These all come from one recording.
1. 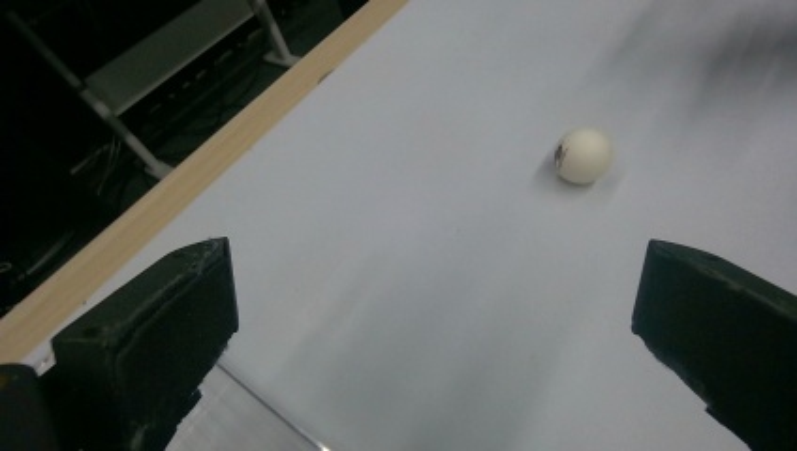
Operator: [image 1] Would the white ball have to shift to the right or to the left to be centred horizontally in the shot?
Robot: left
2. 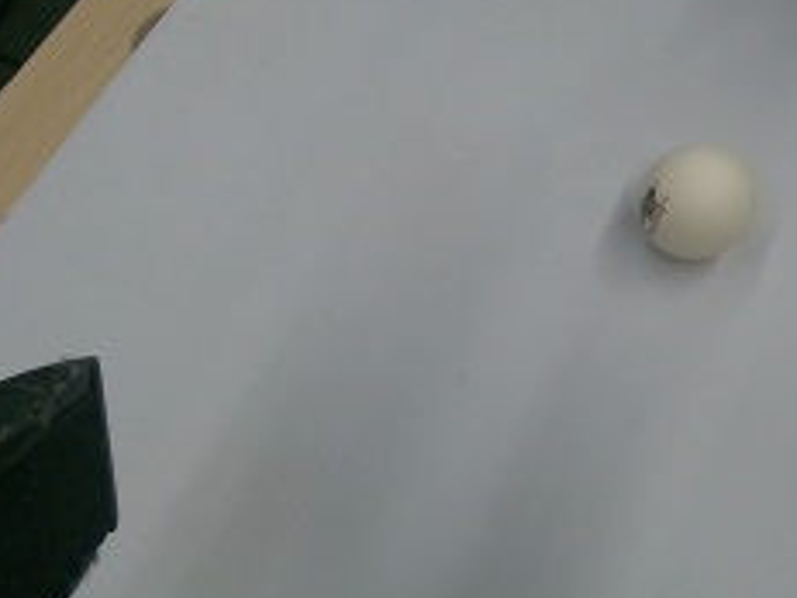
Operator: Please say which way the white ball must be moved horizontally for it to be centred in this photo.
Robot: left
